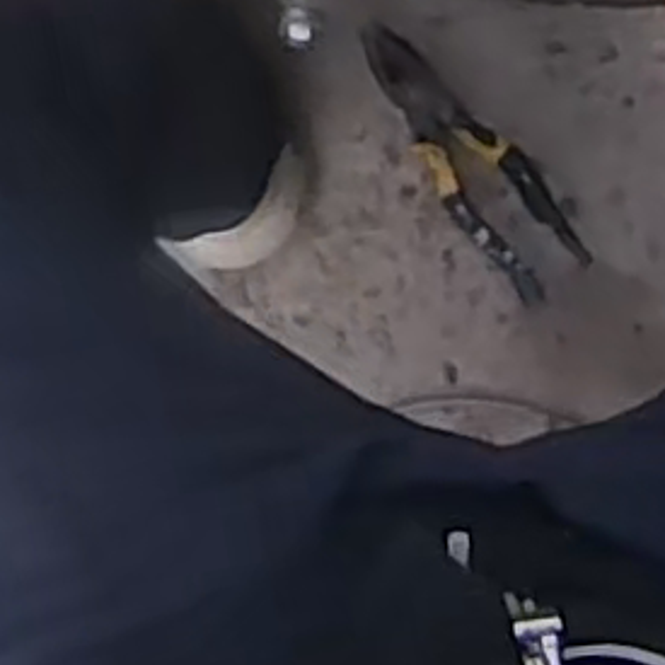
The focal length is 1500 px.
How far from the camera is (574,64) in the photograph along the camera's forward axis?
0.908m

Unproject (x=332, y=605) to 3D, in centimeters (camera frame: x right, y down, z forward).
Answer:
(0.0, 9.3, 50.5)

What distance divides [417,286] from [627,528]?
0.456m

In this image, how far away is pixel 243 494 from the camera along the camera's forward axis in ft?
1.661

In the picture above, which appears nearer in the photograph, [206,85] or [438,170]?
[206,85]

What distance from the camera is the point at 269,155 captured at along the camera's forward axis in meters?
0.856

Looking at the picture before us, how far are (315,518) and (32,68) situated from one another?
0.185 m

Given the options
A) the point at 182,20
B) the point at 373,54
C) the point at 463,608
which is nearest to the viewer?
the point at 463,608

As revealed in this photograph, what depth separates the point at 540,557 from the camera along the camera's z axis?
0.501 meters

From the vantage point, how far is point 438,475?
512 mm

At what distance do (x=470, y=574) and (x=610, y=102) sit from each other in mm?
480

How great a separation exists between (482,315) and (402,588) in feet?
1.452

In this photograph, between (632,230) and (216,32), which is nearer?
(216,32)

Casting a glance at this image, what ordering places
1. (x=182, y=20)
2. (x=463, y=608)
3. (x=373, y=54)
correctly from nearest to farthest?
(x=463, y=608) → (x=182, y=20) → (x=373, y=54)

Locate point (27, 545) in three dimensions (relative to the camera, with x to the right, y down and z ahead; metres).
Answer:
(-0.101, 0.071, 0.496)

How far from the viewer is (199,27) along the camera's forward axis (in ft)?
2.375

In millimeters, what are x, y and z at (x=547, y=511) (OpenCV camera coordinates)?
(74, 61, 507)

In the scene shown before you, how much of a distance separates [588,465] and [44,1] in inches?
9.83

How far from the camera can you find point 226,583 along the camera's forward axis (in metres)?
0.505

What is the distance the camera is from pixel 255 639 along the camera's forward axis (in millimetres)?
505

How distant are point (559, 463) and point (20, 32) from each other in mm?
238

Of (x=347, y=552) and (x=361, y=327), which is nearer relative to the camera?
(x=347, y=552)

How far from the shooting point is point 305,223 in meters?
0.943
